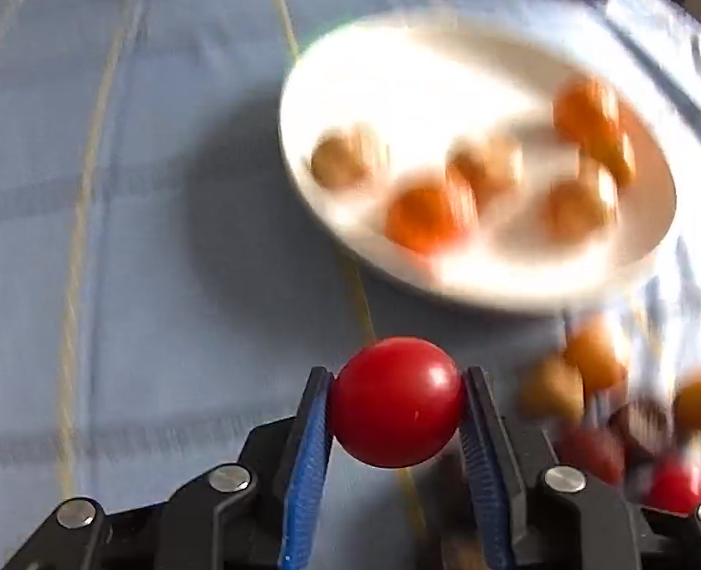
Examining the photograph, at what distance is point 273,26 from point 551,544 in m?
0.443

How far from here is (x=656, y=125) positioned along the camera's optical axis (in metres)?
0.362

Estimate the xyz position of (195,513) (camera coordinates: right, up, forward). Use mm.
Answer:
(-25, -36, 72)

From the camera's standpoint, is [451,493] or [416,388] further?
[451,493]

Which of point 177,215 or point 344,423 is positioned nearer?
point 344,423

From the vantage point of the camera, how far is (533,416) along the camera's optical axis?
0.225 meters

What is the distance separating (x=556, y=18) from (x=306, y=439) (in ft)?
1.700

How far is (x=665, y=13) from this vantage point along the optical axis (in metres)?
0.475

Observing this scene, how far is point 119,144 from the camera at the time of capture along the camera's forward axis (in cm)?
31.8

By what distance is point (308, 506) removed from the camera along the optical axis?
0.086 metres

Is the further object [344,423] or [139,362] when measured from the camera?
[139,362]

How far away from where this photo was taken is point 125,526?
0.074m

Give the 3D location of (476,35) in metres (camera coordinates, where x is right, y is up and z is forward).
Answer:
(0.096, 0.196, 0.358)

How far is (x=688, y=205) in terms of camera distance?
312 millimetres

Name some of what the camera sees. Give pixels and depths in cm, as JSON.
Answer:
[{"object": "white plate", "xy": [368, 60], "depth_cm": 34.1}, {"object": "small bright red fruit", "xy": [397, 411], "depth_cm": 10.5}]

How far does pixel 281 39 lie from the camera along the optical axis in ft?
1.291

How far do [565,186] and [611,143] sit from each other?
0.054m

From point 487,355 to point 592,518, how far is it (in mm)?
186
